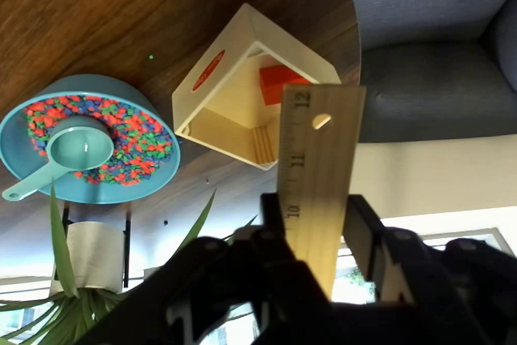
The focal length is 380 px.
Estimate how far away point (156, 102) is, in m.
0.43
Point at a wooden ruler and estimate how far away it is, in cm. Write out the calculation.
Pixel: (321, 161)
Edges: (277, 182), (348, 192)
Span in the image = sqrt((348 - 277)^2 + (192 - 182)^2) = 72 px
Physical span: about 3.0 cm
Depth = focal length * physical span / span in the image = 380 * 3.0 / 72 = 15.8 cm
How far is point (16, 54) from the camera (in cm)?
35.9
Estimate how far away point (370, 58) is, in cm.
118.2
